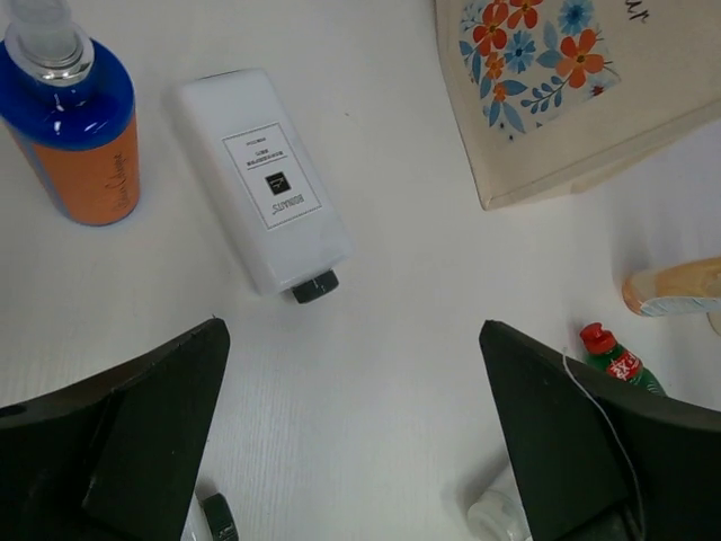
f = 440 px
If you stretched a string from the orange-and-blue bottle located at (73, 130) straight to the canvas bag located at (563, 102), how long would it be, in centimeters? Close to 35.9 centimeters.
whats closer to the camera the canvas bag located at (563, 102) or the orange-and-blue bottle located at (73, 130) The orange-and-blue bottle, it seems.
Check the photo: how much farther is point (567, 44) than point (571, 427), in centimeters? It's 26.7 centimeters deeper.
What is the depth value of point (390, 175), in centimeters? Somewhere near 41.9 centimeters.
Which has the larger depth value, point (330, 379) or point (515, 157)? The farther one is point (515, 157).
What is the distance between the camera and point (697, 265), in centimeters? Somewhere near 46.8 centimeters.
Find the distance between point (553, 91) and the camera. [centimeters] Depth: 37.6 centimeters.
